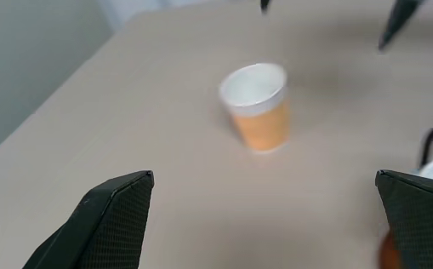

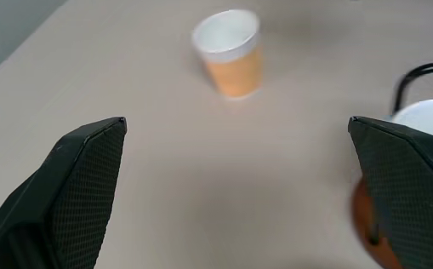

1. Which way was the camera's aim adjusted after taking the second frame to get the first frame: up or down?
Up
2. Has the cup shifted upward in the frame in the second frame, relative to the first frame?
Yes
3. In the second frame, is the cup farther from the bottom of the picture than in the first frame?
Yes
